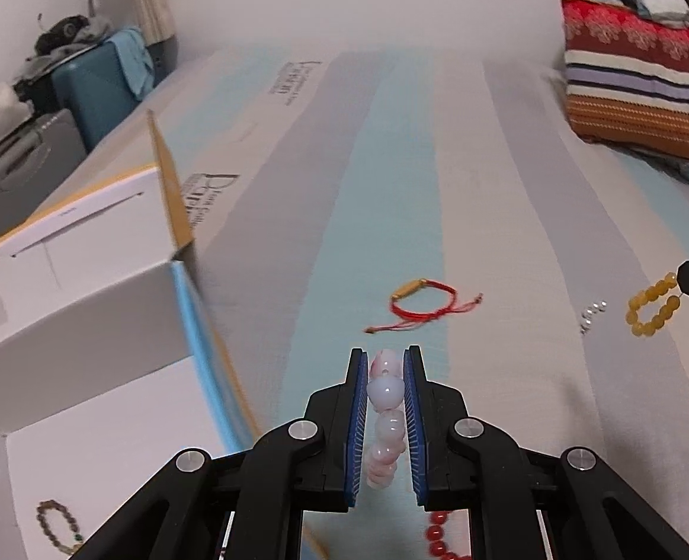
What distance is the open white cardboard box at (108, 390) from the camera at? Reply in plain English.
The distance from the camera to the open white cardboard box at (108, 390) comes out to 308 millimetres.
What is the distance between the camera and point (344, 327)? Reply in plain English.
The depth of point (344, 327) is 356 millimetres.
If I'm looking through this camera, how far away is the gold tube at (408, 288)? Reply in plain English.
The scene depth at the gold tube at (408, 288) is 379 millimetres.
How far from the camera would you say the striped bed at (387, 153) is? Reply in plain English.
The scene depth at the striped bed at (387, 153) is 604 millimetres.
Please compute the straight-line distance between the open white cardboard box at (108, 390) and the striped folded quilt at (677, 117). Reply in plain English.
The striped folded quilt at (677, 117) lies at a distance from the open white cardboard box at (108, 390) of about 1083 millimetres.
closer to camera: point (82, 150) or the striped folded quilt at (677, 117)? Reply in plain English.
Point (82, 150) and the striped folded quilt at (677, 117) differ in depth, and the closer of them is the striped folded quilt at (677, 117).
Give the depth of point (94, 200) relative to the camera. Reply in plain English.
In camera coordinates, point (94, 200) has a depth of 403 millimetres.
